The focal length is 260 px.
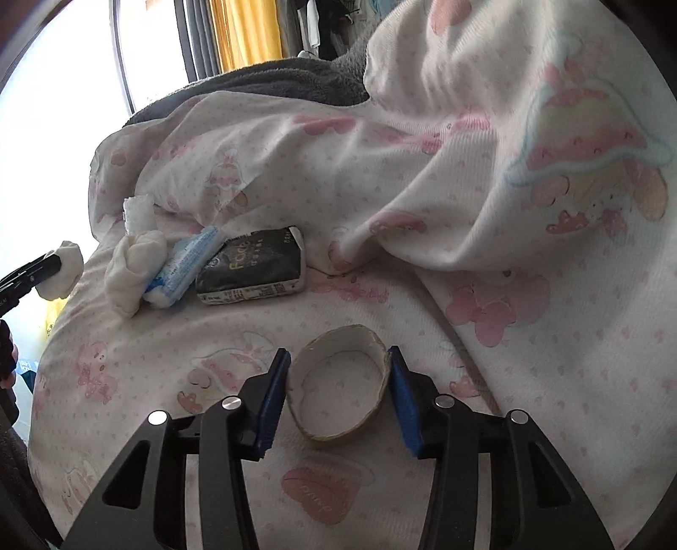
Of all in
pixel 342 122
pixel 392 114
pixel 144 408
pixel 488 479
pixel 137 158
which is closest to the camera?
pixel 488 479

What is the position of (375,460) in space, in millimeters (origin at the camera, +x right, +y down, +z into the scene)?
(15, 71, 88)

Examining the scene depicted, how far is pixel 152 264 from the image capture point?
0.15m

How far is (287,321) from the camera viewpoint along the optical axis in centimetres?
14.5

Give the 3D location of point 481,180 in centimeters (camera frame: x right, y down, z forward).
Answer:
(6.0, -4.4, 9.1)

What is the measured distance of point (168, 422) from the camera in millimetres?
61

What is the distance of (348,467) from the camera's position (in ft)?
0.28

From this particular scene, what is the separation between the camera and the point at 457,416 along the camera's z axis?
6.7cm

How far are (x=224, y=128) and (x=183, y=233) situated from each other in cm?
12.3

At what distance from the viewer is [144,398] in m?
0.11

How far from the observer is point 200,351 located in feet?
0.43

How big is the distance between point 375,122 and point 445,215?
0.10 m

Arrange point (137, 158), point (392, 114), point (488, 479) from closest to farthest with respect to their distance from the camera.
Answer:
point (488, 479)
point (392, 114)
point (137, 158)

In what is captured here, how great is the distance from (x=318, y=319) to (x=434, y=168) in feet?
0.33

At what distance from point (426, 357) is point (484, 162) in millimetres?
92

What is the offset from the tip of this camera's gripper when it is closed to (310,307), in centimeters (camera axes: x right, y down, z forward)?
(-1.7, -2.3, 2.3)

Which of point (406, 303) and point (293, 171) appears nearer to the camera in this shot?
point (406, 303)

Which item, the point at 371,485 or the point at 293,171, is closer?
the point at 371,485

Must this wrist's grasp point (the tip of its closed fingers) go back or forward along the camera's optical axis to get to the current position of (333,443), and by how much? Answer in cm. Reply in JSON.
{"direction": "back", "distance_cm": 3.5}

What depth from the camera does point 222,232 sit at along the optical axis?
0.615 ft

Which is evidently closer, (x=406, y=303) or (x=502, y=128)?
(x=502, y=128)

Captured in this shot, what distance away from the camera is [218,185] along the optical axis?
0.659 ft

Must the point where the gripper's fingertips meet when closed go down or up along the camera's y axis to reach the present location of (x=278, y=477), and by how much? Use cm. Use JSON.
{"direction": "down", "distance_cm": 4.4}

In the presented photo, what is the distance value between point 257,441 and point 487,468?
0.09 meters

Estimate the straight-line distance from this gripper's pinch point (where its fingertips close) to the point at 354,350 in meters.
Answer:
0.009

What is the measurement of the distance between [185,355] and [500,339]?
0.17 m

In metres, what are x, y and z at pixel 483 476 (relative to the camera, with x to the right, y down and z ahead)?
(0.056, 0.074, 0.068)
